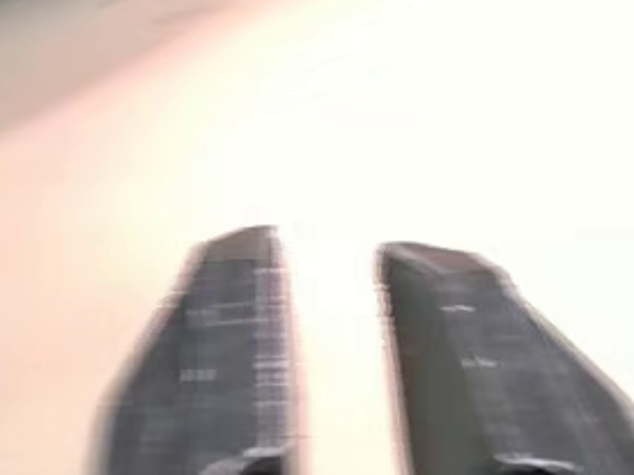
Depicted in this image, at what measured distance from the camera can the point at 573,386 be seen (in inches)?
2.91

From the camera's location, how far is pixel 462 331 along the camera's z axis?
0.077m

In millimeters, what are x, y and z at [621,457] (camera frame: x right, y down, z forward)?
(22, 16, 68)

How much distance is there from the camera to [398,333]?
0.085 metres

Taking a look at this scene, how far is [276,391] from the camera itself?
0.070m

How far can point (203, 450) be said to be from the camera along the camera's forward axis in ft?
0.211

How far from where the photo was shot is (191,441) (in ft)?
0.213

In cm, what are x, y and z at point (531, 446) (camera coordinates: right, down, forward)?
(1.5, 1.5, 6.7)

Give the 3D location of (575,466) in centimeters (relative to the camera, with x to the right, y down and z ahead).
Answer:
(1.8, 1.6, 6.6)

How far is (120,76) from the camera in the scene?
0.450 ft

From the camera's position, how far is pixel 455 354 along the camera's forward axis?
0.245ft

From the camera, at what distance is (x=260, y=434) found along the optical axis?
6.6cm
